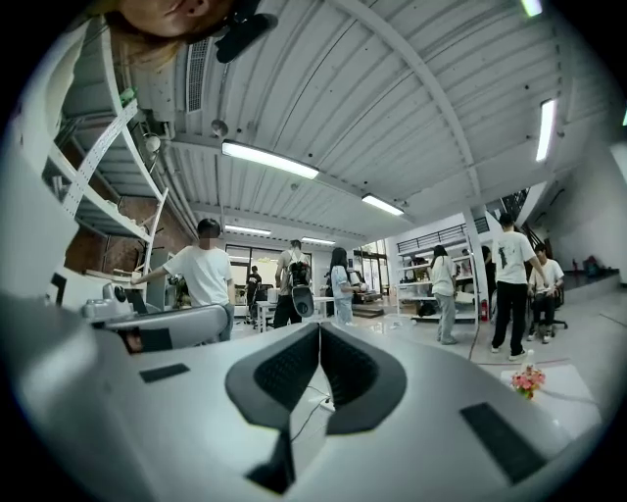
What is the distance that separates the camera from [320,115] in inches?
55.36

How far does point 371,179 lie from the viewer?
2.559 meters

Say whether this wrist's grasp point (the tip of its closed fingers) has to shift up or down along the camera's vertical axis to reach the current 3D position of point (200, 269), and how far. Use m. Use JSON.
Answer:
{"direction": "down", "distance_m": 0.126}

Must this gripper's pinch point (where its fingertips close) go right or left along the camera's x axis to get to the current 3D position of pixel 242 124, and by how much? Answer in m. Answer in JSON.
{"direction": "left", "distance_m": 0.927}

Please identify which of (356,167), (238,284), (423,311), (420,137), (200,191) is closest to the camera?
(420,137)

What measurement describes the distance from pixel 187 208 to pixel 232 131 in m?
2.003

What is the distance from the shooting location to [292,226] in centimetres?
424.0

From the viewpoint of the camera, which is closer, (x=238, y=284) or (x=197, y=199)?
(x=197, y=199)

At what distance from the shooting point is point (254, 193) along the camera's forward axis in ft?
9.493

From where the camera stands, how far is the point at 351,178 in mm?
2561

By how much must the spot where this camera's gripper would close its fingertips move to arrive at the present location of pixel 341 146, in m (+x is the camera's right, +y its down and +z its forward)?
(0.363, -1.531, 1.760)

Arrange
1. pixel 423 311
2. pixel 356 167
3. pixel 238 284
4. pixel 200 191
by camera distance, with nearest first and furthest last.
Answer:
1. pixel 356 167
2. pixel 200 191
3. pixel 423 311
4. pixel 238 284

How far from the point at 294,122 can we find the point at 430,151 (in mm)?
2088

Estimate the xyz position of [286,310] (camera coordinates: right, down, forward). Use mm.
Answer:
(-471, 958, 2194)

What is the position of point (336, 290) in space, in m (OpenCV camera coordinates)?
(0.283, 0.592, 2.051)

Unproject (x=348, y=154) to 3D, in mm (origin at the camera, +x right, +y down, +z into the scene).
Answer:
(482, -1446, 2006)

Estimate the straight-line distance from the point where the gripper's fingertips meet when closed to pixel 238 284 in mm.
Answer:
5918

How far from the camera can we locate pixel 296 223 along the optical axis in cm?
428.4

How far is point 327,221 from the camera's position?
4323 mm

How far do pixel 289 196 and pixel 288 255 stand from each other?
1525 millimetres

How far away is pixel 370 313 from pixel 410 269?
7.254 ft

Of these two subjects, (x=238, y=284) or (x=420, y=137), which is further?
(x=238, y=284)

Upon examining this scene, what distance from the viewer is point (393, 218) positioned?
4.128 m

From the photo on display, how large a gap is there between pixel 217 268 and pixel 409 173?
3235 mm

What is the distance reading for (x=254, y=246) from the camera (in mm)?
5465

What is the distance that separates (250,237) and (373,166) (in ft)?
16.012

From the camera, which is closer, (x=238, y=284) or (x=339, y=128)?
(x=339, y=128)
